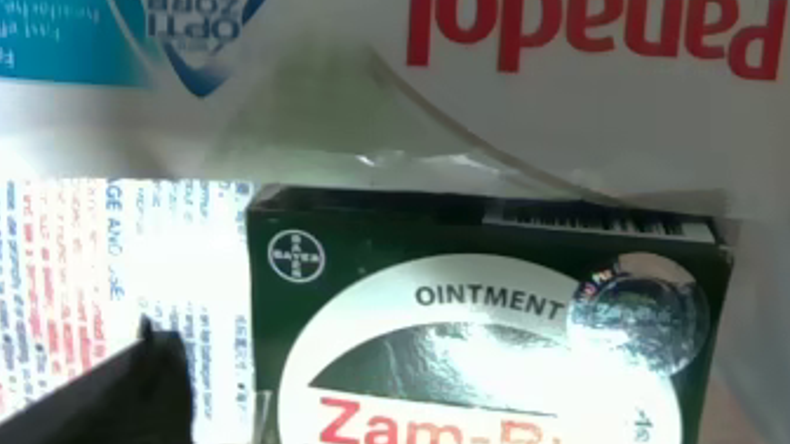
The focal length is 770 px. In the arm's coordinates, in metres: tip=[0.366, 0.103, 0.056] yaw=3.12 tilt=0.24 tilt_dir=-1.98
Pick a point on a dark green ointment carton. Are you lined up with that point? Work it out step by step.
Dark green ointment carton: at (487, 330)
Going straight down, the gripper lands at: (490, 355)
Offset right in the image ≈ 0.000 m
Offset up in the image ≈ 0.003 m
Image right, in the arm's axes = (cos(yaw), sin(yaw)) = (cos(3.12), sin(3.12)) = (-1.000, 0.022)
Image up, in the arm's axes = (-sin(yaw), cos(yaw)) = (-0.022, -1.000)
Move = offset right × image right + offset up × image up = 0.000 × (-1.000, 0.022) + 0.003 × (-0.022, -1.000) = (0.000, -0.003) m
New position = tip + move = (0.366, 0.103) + (0.000, -0.003) = (0.366, 0.100) m
Length of the move = √(0.000² + (-0.003)²) = 0.003 m
Lined up (within 0.02 m)? 0.003 < 0.02, so yes
